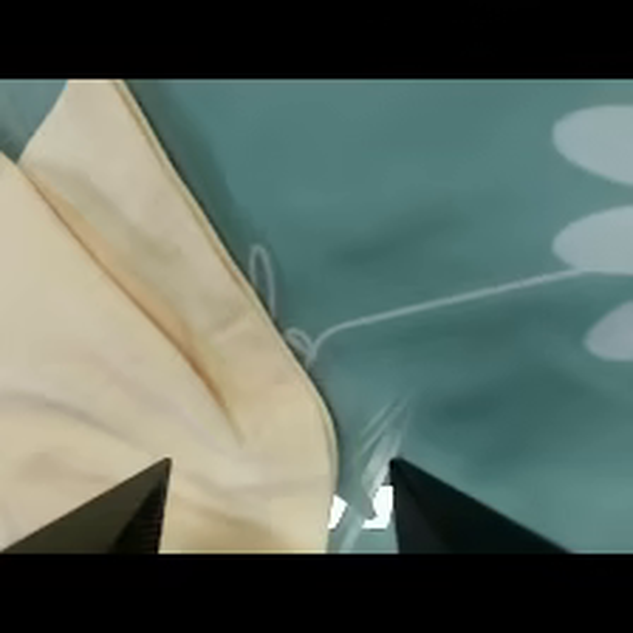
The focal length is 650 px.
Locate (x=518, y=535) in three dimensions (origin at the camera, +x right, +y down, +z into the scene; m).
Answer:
(0.053, 0.039, 0.140)

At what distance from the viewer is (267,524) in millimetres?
202

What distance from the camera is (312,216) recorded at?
15.7 cm

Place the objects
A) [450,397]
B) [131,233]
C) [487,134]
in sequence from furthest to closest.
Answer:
[131,233] → [450,397] → [487,134]

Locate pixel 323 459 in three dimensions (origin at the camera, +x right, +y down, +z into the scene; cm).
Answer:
(1.4, 3.0, 18.3)

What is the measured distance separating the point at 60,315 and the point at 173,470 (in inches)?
2.48

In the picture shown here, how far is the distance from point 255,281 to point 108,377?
2.65 inches

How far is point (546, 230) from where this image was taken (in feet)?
0.42

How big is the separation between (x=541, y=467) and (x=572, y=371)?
0.03 meters

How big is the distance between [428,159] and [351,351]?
2.05 inches

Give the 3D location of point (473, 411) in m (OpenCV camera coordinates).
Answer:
(0.047, 0.014, 0.154)

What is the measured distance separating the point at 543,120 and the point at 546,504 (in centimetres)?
8.7

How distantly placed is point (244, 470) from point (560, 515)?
0.09 m

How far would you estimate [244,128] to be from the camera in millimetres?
157

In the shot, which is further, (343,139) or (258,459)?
(258,459)

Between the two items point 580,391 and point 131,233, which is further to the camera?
point 131,233

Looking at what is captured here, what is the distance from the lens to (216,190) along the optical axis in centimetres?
17.0

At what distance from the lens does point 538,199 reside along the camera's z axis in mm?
127

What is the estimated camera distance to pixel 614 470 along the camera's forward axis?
0.14m

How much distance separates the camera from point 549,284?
132 millimetres

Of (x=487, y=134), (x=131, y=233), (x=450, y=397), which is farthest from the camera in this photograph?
(x=131, y=233)

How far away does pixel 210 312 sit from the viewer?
0.18m

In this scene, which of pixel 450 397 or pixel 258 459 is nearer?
pixel 450 397
